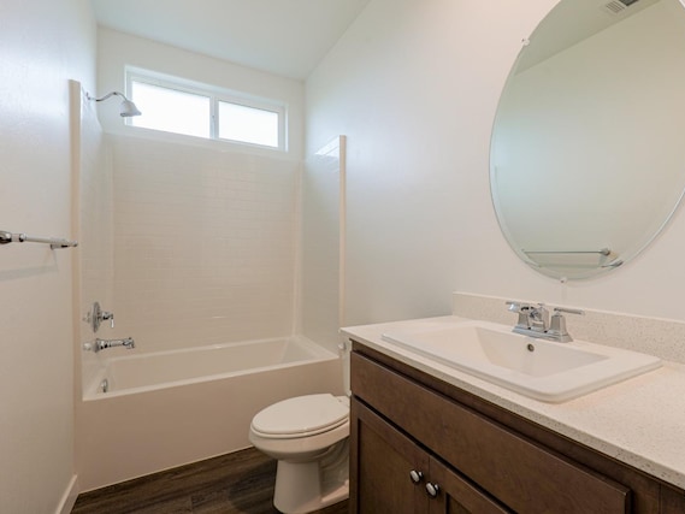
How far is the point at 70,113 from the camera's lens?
168 centimetres

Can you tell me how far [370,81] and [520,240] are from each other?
4.71 feet

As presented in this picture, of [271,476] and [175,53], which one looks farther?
[175,53]

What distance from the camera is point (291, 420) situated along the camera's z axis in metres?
1.50

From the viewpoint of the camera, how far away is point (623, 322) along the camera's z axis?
35.2 inches

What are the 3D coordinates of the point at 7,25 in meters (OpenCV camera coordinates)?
(-1.00, -0.69, 1.00)

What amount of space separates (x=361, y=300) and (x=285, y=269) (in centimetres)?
115

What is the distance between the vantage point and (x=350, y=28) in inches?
90.0

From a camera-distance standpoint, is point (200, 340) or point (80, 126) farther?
point (200, 340)

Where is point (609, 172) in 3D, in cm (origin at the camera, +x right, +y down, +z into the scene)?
(78, -25, 95)

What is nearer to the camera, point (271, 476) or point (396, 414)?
point (396, 414)

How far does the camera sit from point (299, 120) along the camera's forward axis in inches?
122

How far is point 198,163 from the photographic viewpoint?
2.71 metres

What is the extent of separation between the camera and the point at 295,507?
1.49 m

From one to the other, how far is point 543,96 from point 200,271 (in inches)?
100

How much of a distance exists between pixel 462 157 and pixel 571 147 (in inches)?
16.4

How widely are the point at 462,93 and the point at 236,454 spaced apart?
7.47 feet

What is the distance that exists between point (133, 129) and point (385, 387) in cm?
268

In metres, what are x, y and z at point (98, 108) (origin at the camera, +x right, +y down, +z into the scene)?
(-1.76, -1.07, 2.40)

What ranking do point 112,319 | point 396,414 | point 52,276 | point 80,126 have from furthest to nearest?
point 112,319 > point 80,126 > point 52,276 > point 396,414

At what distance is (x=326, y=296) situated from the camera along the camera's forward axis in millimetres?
2535

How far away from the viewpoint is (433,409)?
2.63 ft

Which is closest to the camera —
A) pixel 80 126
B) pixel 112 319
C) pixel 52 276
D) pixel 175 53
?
pixel 52 276
